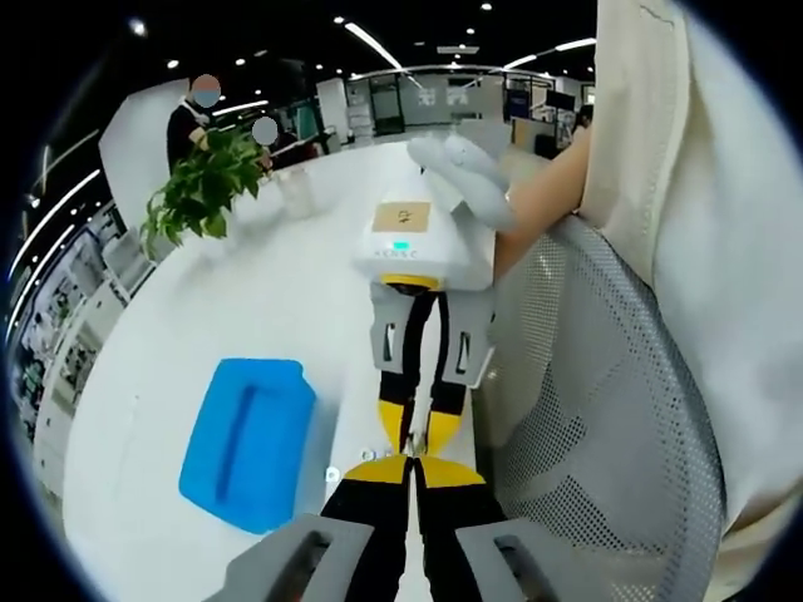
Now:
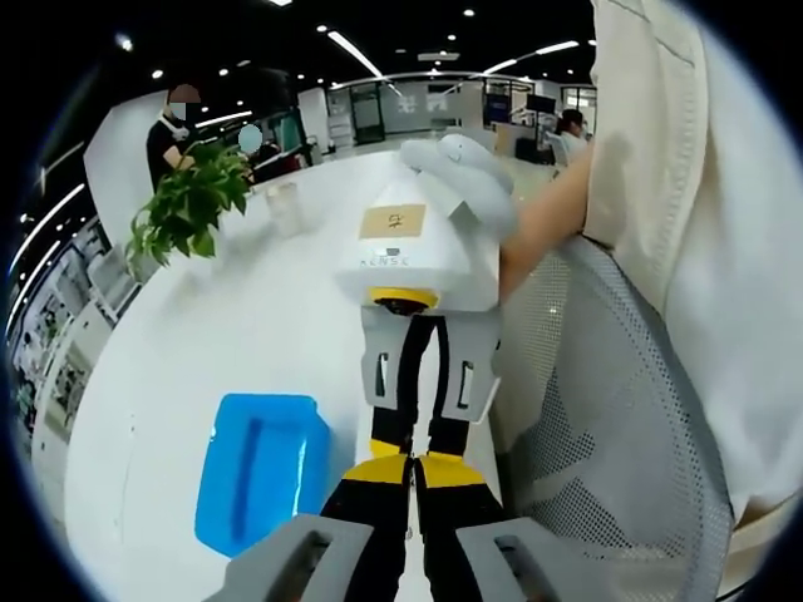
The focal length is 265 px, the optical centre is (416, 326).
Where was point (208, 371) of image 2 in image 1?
[213, 342]
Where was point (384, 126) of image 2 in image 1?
[404, 117]
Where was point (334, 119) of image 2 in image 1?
[353, 110]
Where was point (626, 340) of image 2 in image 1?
[617, 317]
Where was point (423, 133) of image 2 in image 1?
[443, 126]
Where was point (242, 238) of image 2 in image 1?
[255, 221]
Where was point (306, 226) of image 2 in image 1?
[317, 210]
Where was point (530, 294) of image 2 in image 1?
[524, 273]
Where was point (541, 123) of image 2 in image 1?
[561, 120]
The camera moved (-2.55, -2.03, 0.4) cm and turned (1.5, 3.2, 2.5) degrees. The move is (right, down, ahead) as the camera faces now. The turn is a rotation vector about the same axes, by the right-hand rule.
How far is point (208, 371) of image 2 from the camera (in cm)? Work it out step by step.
In image 1: (213, 342)
Lens distortion: too large to triangulate
Depth by eye ≈ 31.7 cm
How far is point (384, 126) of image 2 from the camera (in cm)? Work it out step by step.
In image 1: (404, 117)
Lens distortion: too large to triangulate
Depth by eye ≈ 414.7 cm
